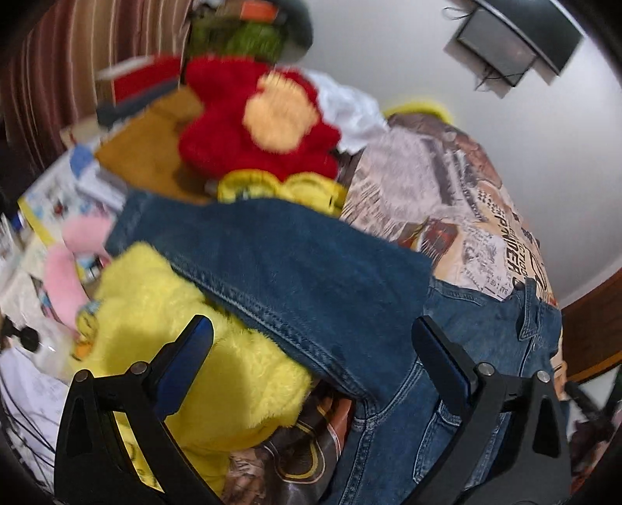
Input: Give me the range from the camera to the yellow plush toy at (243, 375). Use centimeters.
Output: 12.3
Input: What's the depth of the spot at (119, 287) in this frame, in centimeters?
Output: 12.4
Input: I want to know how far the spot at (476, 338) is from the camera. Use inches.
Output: 10.0
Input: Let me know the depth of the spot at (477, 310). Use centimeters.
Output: 28.1
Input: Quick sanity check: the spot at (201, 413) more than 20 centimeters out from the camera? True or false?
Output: False.
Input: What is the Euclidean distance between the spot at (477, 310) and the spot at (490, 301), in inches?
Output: 1.4
